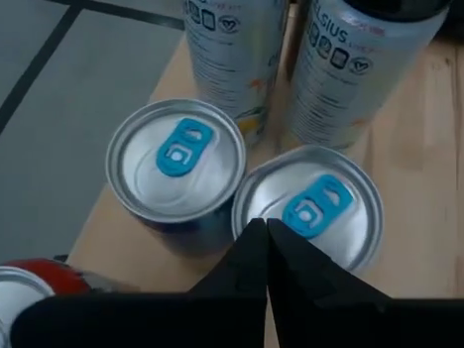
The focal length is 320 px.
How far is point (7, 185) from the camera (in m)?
1.284
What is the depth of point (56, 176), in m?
1.302
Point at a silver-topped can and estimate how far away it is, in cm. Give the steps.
Position in the image: (308, 188)
Edges: (243, 180), (381, 223)
Size in pixels = √((381 - 243)² + (223 - 180)²) = 145 px
True size ≈ 5.1 cm
Distance = focal length × true size / size in pixels = 320 × 5.1 / 145 = 11.3 cm
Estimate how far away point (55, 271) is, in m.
0.121
